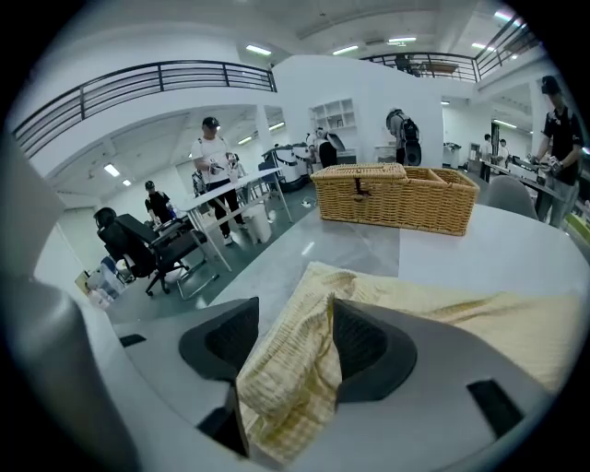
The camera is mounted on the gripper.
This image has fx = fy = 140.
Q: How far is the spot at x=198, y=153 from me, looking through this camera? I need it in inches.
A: Roughly 49.8 in.
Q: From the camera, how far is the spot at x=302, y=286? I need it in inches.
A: It's roughly 6.2 in from the lens.
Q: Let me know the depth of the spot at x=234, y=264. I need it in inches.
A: Close to 57.8 in.
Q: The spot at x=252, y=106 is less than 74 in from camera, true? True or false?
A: False.
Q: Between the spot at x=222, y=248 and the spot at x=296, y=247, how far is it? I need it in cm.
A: Close to 187.3 cm.
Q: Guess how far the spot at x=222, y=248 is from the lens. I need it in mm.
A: Approximately 1820 mm.
